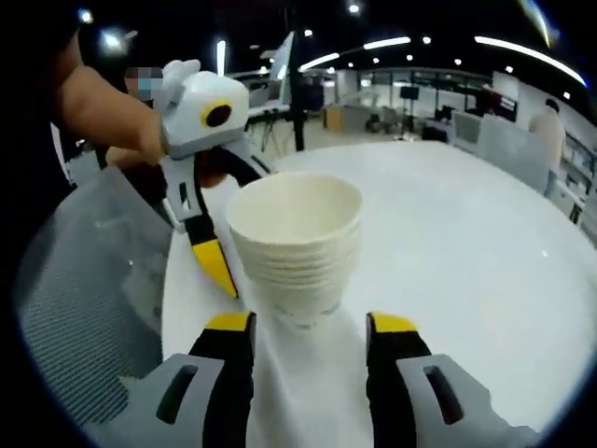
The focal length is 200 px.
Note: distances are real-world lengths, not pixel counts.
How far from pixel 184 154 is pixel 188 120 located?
0.035 meters

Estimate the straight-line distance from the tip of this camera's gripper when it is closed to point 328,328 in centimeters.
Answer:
4.0

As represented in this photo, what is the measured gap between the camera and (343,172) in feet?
1.432

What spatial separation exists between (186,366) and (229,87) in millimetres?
173

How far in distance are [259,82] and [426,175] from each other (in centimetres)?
661.6

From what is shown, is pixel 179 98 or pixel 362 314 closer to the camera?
pixel 179 98

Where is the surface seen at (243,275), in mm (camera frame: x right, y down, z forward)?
(-70, 53, 205)

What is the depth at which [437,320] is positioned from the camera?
14.1cm

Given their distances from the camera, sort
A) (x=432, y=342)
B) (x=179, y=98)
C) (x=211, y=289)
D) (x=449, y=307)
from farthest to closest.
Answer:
(x=211, y=289), (x=449, y=307), (x=432, y=342), (x=179, y=98)

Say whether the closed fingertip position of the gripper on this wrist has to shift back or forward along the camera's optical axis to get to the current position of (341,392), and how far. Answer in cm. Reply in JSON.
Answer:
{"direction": "back", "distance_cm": 2.3}

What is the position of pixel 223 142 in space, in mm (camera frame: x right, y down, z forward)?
(-80, -80, 163)

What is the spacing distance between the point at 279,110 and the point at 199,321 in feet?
1.754

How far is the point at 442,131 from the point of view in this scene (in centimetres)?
312.6

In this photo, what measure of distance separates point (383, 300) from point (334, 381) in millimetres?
90

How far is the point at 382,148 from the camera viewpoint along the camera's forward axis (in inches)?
24.71

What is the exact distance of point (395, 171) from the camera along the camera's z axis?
444 mm

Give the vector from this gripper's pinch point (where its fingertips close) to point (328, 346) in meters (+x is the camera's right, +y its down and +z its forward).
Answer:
(0.006, 0.041, 0.010)

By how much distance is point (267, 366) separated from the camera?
0.125 meters

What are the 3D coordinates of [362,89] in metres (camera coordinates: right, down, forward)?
(1.552, -3.927, 4.476)

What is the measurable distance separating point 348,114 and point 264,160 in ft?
17.590

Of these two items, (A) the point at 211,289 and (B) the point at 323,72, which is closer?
(A) the point at 211,289

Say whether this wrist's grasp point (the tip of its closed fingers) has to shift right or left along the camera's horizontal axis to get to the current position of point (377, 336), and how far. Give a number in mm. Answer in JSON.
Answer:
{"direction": "right", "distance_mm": 20}

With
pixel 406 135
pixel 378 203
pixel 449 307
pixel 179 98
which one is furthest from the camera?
pixel 406 135

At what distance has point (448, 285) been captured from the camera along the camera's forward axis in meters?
0.172

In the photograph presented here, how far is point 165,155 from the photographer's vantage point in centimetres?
13.7

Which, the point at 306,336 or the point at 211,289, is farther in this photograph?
the point at 211,289

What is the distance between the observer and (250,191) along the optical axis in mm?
115
